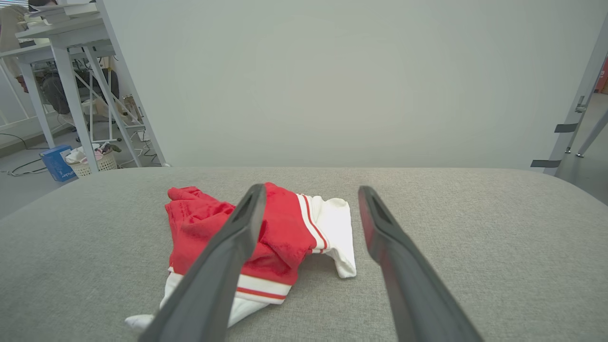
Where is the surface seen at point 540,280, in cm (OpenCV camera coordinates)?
(22.9, 10.7, 21.4)

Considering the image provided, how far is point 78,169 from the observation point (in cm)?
130.8

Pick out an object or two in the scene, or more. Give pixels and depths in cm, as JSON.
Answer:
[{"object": "garment", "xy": [285, 228], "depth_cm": 21.4}]

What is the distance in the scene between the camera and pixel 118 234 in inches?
12.86

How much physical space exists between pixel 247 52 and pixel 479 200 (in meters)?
0.589

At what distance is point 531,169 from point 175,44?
0.999 m

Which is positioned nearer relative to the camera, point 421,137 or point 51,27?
point 421,137

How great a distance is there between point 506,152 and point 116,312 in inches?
31.40

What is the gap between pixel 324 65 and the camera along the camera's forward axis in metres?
0.569

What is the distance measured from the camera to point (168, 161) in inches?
34.12

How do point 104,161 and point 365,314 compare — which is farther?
point 104,161

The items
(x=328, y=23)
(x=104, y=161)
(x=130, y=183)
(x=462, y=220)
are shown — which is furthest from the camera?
(x=104, y=161)

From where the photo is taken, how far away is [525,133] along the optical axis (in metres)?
0.538

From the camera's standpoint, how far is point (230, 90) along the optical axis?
0.661 metres

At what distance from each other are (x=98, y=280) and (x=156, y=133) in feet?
2.197

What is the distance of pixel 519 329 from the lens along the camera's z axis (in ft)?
0.589

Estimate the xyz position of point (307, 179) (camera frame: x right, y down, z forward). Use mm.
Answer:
(8, 17, 429)

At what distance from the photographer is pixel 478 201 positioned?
0.328 metres
